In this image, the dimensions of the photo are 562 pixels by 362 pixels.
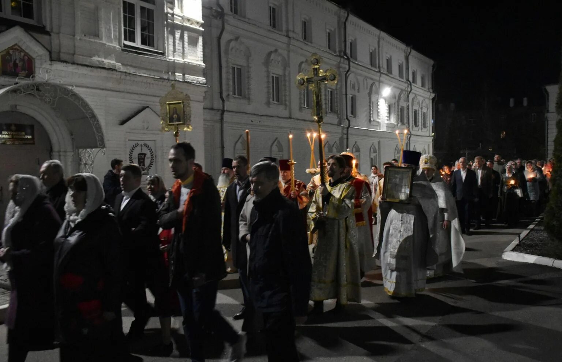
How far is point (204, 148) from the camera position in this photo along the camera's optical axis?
1748 centimetres

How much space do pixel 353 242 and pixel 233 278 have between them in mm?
2657

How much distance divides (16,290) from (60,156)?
313 inches

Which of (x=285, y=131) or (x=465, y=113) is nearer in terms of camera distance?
(x=285, y=131)

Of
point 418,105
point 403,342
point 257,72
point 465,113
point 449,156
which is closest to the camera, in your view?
point 403,342

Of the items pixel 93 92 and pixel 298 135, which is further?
pixel 298 135

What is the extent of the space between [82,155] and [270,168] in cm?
905

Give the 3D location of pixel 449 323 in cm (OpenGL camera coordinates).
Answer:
(197, -167, -564)

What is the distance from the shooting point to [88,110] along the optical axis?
34.3 ft

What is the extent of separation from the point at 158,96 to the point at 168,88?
0.38 meters

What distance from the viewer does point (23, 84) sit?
9078 millimetres

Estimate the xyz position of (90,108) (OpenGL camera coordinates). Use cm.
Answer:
(-407, 156, -1030)

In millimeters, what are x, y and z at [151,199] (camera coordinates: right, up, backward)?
(-1356, -195, -5035)

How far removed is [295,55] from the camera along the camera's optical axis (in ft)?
74.4

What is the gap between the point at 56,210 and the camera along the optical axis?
4.74m

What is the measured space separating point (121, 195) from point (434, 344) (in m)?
3.63

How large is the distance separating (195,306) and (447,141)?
189 feet

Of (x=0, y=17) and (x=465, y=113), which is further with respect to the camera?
(x=465, y=113)

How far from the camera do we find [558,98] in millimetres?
9367

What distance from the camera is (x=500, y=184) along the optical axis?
1500cm

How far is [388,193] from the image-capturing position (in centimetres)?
688

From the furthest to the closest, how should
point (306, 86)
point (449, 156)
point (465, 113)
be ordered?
1. point (465, 113)
2. point (449, 156)
3. point (306, 86)

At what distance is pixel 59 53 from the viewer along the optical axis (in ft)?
35.4
